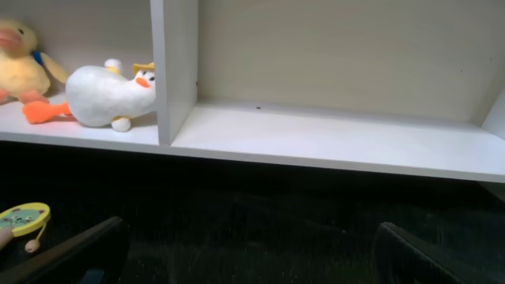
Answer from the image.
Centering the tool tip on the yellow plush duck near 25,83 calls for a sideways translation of 0.32 metres left.
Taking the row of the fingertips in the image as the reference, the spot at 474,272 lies below it.
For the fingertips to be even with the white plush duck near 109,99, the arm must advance 0.21 metres.
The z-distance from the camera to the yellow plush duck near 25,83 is 0.36 metres.
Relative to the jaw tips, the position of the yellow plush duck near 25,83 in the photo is higher.
